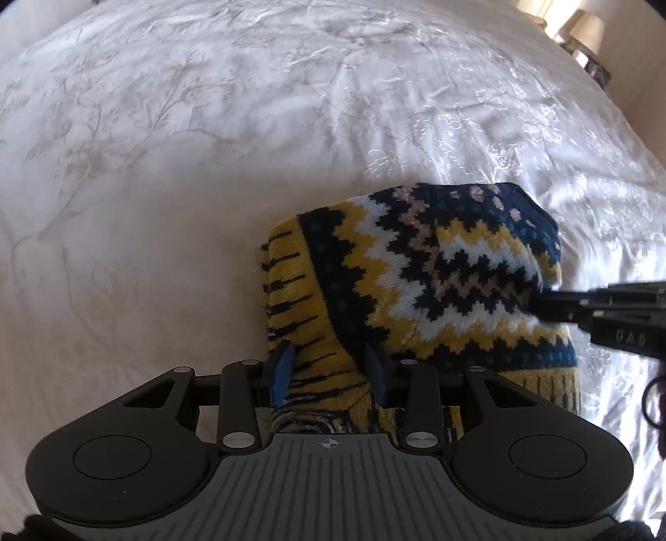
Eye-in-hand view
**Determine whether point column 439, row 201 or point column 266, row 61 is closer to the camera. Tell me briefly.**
Point column 439, row 201, it seems.

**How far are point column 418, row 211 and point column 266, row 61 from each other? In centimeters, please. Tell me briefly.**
They're about 23.3 cm apart.

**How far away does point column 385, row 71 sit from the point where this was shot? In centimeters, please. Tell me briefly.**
28.5 cm, roughly.

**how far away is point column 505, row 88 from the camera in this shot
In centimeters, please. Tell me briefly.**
Maybe 34.0 cm.

